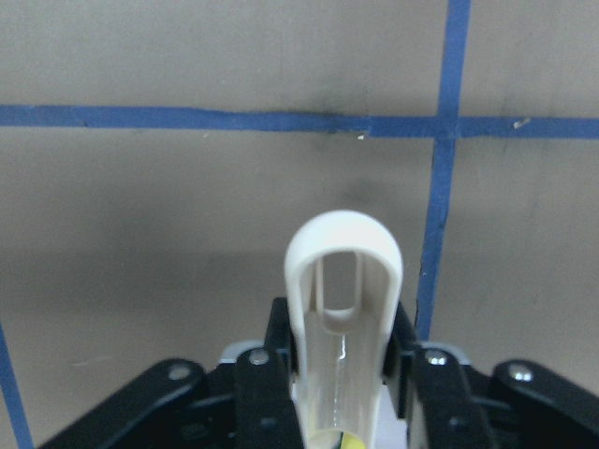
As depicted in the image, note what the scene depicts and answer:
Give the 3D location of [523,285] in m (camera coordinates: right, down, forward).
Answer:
(0.119, 0.034, 0.233)

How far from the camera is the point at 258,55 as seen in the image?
199 millimetres

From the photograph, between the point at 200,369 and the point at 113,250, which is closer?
the point at 200,369

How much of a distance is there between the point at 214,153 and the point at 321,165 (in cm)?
5.3

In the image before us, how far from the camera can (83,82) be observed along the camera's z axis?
20.3 centimetres

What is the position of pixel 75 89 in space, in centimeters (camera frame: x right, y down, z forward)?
(-10.8, -6.3, 20.4)

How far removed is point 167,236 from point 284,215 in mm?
62

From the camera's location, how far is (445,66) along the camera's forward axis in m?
0.199

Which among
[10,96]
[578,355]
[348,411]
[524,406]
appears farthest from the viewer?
[578,355]

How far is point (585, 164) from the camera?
21.4 cm

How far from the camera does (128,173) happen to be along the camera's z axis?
215 millimetres

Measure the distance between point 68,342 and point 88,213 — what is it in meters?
0.080

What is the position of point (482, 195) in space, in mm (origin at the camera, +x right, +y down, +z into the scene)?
(90, -14, 218)

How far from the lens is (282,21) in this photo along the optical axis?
195mm

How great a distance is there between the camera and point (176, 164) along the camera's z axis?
8.42 inches

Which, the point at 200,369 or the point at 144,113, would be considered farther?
the point at 144,113

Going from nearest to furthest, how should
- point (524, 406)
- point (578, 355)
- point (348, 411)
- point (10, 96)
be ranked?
1. point (524, 406)
2. point (348, 411)
3. point (10, 96)
4. point (578, 355)

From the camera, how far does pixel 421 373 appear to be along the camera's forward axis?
0.098 metres

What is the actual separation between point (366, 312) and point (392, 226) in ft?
0.287

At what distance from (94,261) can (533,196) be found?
0.755 feet

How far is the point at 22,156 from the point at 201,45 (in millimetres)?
105

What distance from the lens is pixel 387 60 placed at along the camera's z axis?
0.652 ft
